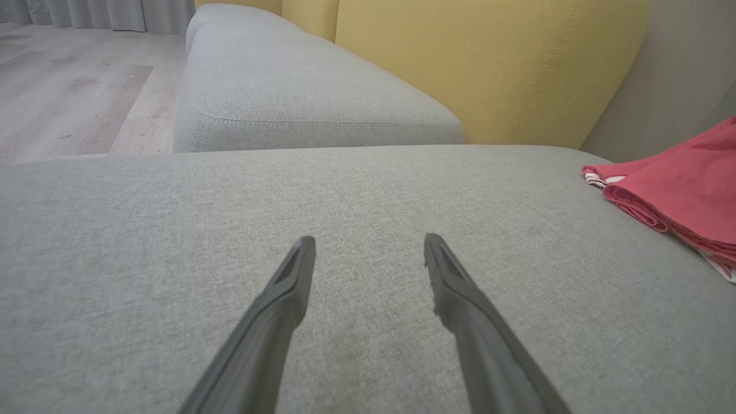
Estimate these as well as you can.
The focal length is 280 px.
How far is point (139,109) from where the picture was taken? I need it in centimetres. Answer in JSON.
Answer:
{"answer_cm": 116.3}
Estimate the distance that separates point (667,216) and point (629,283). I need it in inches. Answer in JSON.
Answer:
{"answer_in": 5.4}
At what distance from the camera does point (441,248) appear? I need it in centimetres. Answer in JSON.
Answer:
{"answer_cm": 9.3}
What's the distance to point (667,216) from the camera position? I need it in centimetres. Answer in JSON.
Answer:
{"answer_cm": 24.7}
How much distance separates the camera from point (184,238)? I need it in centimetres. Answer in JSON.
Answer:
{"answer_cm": 14.4}
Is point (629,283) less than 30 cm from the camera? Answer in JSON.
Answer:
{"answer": true}
